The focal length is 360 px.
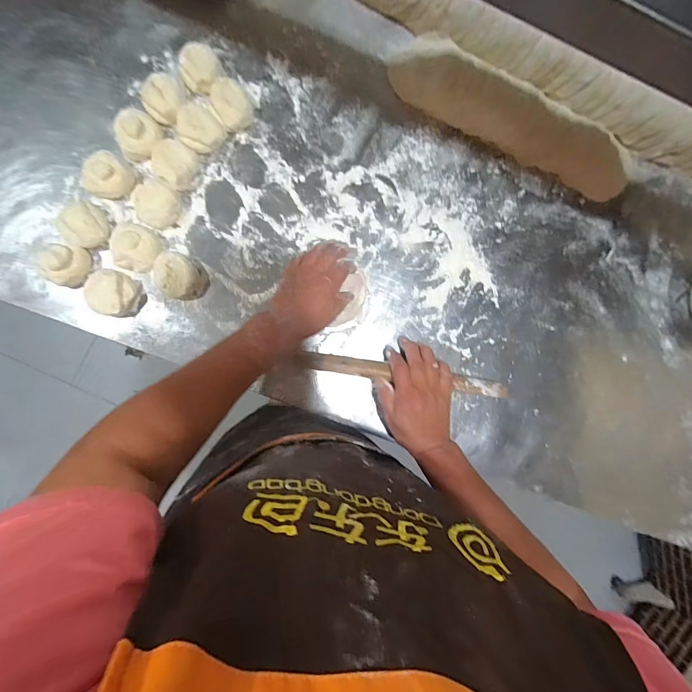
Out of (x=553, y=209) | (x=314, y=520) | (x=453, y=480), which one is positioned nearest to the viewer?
(x=314, y=520)

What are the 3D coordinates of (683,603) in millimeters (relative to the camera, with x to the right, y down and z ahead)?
(1092, 833, 1155)

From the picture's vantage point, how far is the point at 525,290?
1.793ft

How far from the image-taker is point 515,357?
1.809 ft

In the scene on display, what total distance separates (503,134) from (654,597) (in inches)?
64.16

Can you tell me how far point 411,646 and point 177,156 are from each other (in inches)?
21.04

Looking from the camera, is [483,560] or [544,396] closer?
[483,560]

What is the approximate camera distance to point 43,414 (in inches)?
45.64

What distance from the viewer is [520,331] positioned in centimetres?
55.0

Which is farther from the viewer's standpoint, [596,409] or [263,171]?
[596,409]

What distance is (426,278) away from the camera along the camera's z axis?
527 millimetres

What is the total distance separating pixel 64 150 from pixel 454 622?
62.8 centimetres

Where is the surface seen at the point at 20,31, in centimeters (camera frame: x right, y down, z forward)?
(-40.0, -38.6, 44.0)

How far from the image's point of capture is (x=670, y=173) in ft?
1.79

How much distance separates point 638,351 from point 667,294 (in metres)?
0.10

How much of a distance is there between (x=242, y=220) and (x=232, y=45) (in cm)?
22.7

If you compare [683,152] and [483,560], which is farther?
[683,152]

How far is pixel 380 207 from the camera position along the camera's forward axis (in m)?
0.51

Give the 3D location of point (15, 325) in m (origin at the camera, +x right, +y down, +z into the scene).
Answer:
(-1.023, -0.062, 1.107)

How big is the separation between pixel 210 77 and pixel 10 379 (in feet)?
3.95

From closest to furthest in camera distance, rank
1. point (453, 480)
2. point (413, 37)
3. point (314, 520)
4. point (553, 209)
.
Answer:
point (314, 520) → point (453, 480) → point (413, 37) → point (553, 209)

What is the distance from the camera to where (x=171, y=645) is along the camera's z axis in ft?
0.44

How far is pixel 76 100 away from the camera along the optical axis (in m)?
0.45
